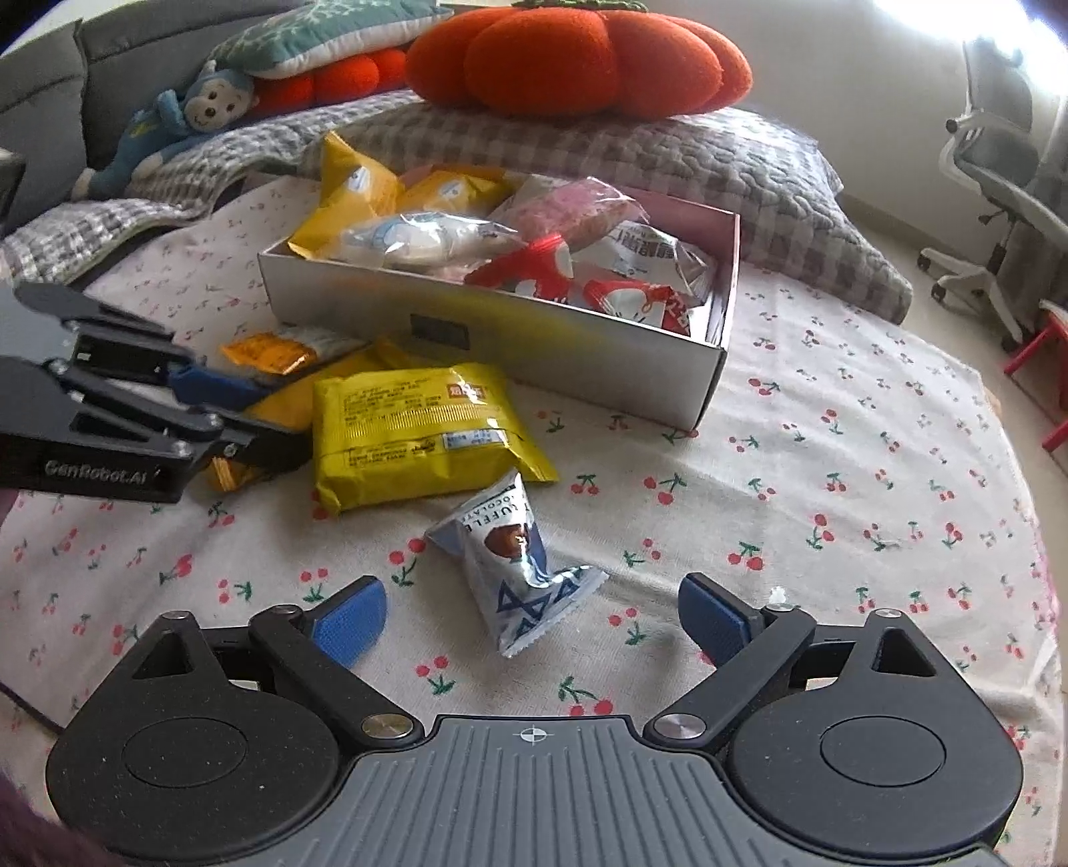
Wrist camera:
please estimate depth for the orange pumpkin pillow
Measure in centimeters. Number only. -> 32.0
How long would the yellow packet at column 391, row 435 be if I held it up to a ruler, in centimeters? Number only. -> 8.0
Range to the yellow packet at column 391, row 435, in centimeters? Number only. -> 17.6
